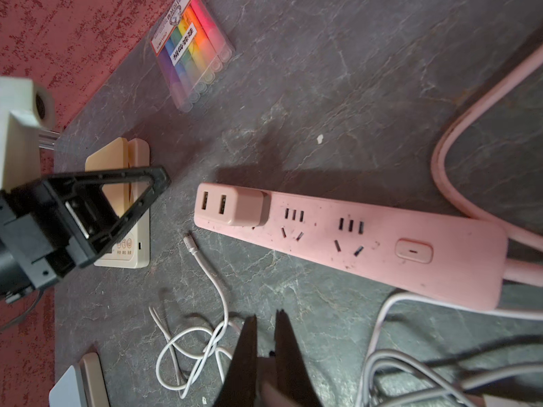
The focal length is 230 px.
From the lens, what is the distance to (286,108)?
8.66 inches

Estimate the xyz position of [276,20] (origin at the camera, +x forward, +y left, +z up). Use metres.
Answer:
(0.231, -0.005, 0.175)

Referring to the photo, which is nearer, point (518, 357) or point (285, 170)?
point (518, 357)

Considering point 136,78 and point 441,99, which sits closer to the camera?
point 441,99

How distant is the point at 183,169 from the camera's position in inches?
11.51

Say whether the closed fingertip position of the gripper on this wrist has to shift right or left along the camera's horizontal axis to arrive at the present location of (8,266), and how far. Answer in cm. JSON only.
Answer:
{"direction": "left", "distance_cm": 17.7}

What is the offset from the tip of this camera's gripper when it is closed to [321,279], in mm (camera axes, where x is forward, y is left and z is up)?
(98, -46, -10)

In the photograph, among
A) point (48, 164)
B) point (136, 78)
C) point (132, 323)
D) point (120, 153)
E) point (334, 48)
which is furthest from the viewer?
point (48, 164)

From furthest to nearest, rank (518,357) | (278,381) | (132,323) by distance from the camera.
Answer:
(132,323)
(518,357)
(278,381)

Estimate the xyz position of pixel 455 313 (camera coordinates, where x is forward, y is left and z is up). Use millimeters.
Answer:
(151, -115, -64)

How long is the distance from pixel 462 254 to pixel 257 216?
4.82 inches

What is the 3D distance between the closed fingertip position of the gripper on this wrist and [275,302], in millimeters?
125

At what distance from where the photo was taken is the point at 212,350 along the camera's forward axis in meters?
0.249

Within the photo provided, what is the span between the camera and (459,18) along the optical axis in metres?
0.157

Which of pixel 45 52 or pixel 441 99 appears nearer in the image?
pixel 441 99

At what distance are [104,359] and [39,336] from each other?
0.277 meters

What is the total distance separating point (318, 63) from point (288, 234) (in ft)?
0.479

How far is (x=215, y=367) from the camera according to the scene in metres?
0.247

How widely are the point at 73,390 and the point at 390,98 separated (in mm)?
552

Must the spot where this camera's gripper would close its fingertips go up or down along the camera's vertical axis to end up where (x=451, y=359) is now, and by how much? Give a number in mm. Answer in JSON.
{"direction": "down", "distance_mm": 42}

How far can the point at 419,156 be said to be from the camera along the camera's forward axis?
0.540ft

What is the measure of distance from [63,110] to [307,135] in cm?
63.7

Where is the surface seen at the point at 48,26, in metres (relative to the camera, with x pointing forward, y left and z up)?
(0.344, 0.361, 0.267)

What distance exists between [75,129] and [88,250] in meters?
0.499

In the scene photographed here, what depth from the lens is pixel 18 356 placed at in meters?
0.459

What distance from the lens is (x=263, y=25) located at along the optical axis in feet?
0.784

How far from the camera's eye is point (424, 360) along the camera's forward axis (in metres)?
0.158
